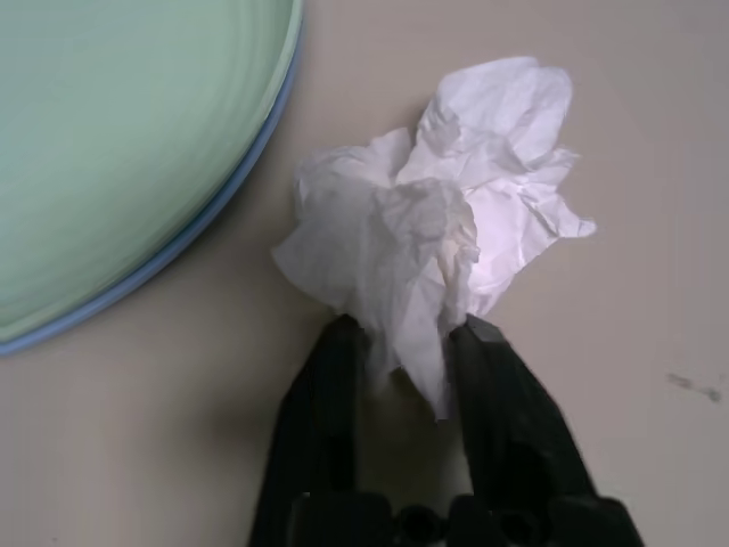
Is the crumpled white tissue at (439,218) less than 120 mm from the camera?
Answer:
Yes
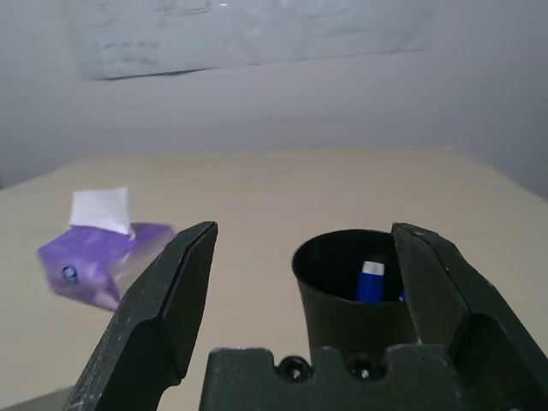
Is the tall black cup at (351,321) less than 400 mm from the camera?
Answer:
Yes
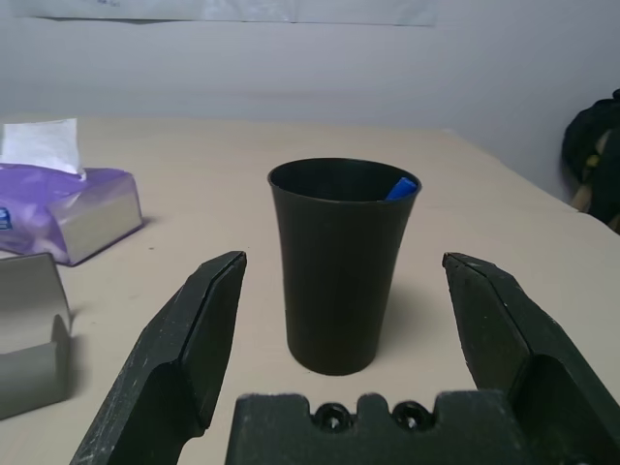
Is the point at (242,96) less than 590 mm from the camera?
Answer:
No
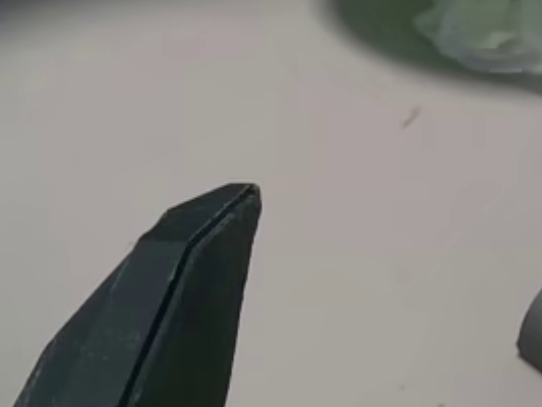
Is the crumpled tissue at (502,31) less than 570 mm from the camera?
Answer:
Yes
